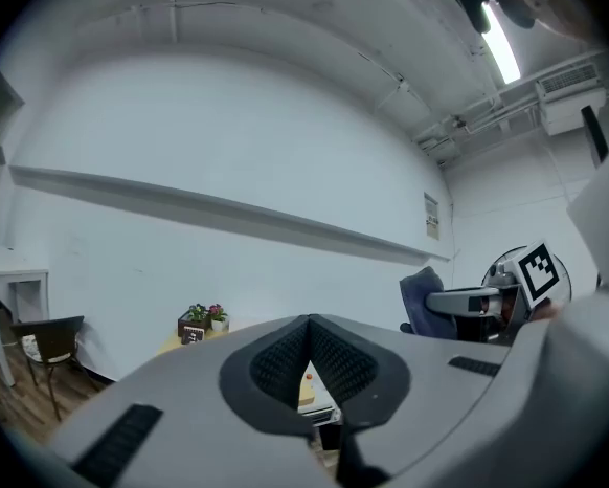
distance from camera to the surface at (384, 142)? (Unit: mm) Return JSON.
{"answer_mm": 1373}

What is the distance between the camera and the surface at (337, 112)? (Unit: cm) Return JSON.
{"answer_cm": 117.0}

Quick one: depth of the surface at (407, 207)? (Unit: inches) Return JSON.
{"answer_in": 54.7}

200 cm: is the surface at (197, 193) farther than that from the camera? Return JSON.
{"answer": false}

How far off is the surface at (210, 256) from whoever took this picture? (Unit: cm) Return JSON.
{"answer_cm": 88.5}

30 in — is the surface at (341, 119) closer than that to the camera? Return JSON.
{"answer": false}

